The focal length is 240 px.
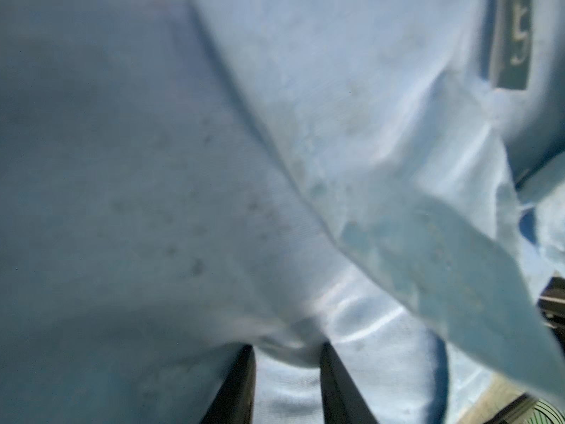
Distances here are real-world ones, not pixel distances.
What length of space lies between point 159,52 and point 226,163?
26 millimetres

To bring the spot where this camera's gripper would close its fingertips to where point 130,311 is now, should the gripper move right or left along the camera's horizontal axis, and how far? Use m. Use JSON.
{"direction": "left", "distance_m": 0.044}

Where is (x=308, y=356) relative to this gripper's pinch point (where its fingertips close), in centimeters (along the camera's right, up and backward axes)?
(1.1, -0.4, -0.6)

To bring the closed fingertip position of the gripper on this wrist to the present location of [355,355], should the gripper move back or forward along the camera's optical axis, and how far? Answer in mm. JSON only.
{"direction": "forward", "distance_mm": 20}

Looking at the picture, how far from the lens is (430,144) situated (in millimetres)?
74

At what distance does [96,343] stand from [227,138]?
0.219 feet

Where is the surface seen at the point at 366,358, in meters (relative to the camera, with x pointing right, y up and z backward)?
(0.042, -0.069, -0.117)

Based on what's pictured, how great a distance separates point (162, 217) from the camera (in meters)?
0.065

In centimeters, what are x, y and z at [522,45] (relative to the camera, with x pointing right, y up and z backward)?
(7.8, 5.1, -7.8)

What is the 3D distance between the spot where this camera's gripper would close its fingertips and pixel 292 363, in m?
0.008

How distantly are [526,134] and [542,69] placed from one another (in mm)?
21

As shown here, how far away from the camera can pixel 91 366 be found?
0.226 ft

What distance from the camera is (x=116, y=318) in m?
0.068

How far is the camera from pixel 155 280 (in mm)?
68

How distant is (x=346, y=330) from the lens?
0.104 metres

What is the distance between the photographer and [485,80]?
0.262 feet

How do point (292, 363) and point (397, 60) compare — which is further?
point (292, 363)

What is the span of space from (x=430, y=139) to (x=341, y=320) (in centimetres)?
7.3

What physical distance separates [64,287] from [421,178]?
0.106m

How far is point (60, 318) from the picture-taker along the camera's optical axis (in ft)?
0.205

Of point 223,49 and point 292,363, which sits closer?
point 223,49

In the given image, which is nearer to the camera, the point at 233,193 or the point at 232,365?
the point at 233,193

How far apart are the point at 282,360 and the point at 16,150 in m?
0.099

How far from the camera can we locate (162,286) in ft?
0.227

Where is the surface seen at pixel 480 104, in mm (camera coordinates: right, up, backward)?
(67, 34, -80)
